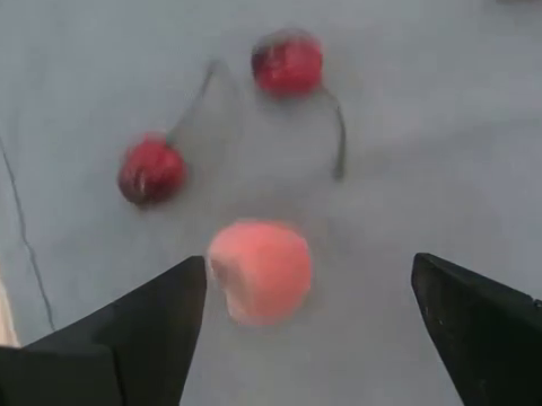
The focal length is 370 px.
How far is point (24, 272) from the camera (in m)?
0.135
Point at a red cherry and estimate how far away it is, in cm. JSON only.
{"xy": [153, 174], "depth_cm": 11.5}
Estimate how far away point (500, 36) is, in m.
0.125
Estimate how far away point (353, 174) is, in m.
0.127
